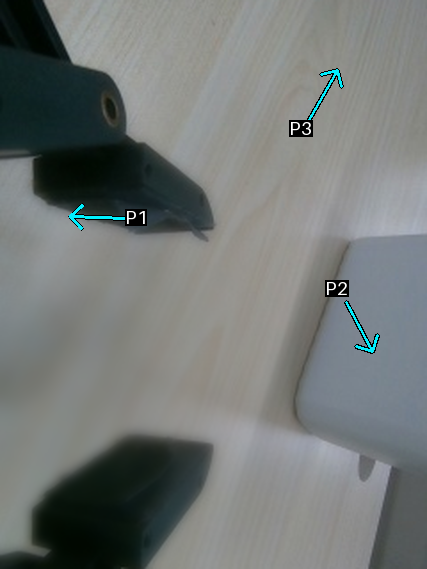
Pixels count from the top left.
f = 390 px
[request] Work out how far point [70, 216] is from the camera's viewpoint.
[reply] Seen from the camera, point [70, 216] lies at a depth of 13.0 cm.
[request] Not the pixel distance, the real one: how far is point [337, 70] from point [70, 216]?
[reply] From point [337, 70] to point [70, 216] it is 21.8 cm.
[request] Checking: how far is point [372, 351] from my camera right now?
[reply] In camera coordinates, point [372, 351] has a depth of 22.5 cm.
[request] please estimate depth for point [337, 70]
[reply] Point [337, 70] appears at a camera distance of 25.9 cm.
